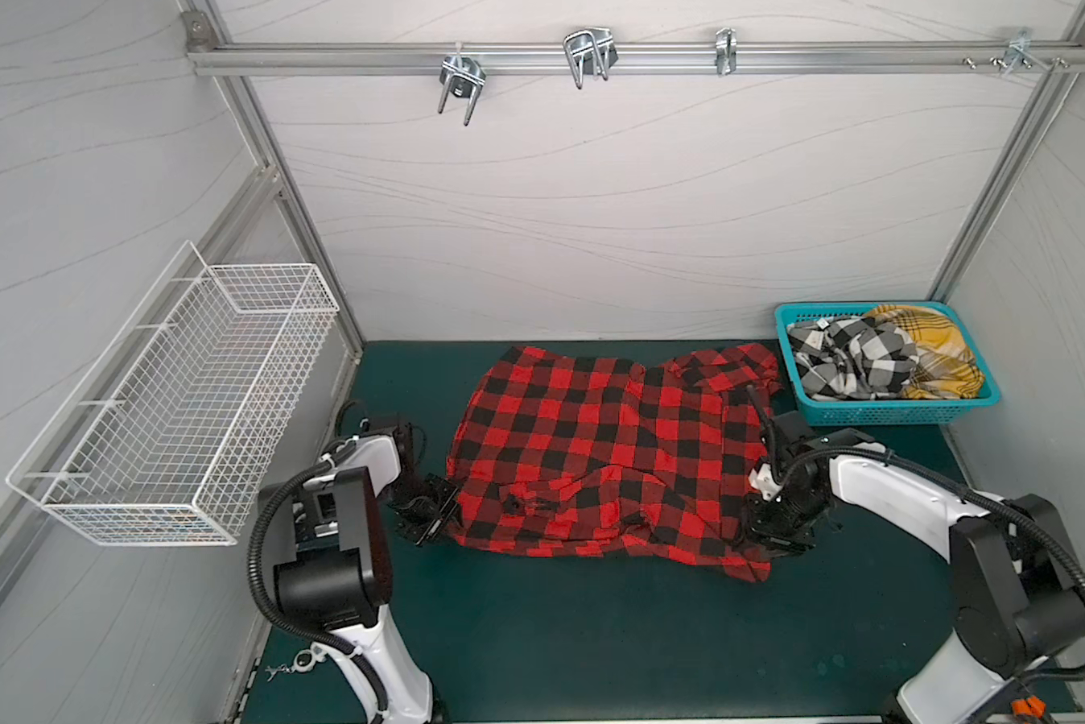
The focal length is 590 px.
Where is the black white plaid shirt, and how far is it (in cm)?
(835, 357), 112.6 cm
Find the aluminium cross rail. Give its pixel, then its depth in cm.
(200, 57), 78.7 cm
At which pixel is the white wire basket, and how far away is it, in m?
(174, 428), 0.701 m
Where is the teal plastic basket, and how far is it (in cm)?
(788, 315), 117.9 cm
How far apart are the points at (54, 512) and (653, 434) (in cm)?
80.7
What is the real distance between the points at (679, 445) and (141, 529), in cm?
76.7
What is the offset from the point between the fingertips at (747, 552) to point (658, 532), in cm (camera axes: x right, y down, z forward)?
-13.4, -2.4, 2.9
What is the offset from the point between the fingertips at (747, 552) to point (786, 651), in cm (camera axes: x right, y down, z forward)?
4.5, 12.9, -5.1
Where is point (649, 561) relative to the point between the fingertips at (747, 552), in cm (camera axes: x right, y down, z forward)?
-14.7, 2.1, 2.8
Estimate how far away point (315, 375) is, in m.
0.759
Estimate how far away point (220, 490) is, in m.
0.587
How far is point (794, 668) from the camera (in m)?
0.829
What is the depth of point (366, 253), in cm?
109.9
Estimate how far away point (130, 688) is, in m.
0.678
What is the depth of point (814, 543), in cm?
82.3
